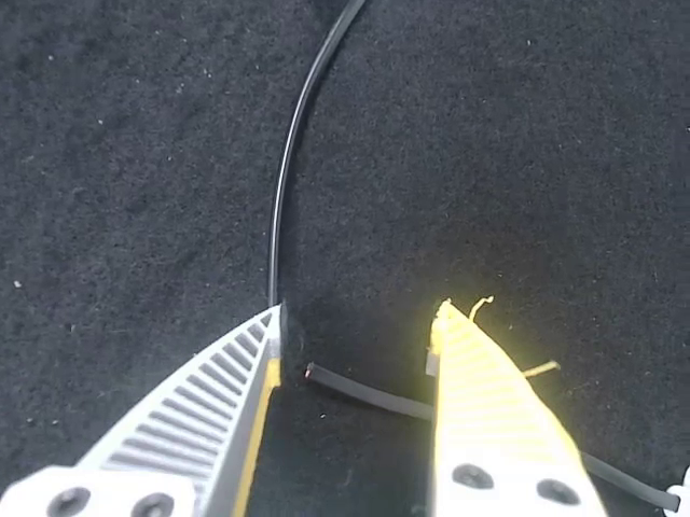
Operator: What is the distance between the camera and the surface at (478, 331)? Answer in cm.
Robot: 11.8
Operator: I want to know how far the surface at (578, 100) is from the camera. Answer in cm.
Robot: 17.4
Operator: Depth estimate for the surface at (235, 242), please. Answer in cm.
Robot: 14.4
Operator: Please tell me the depth of the surface at (629, 394) as seen from the camera. Answer in cm.
Robot: 16.9
Operator: Tell me which of the surface at (486, 125) and the surface at (149, 228) is more distant from the lens.
Robot: surface at (486, 125)
Operator: What's the camera's distance to the surface at (482, 263)? Answer in cm.
Robot: 16.0
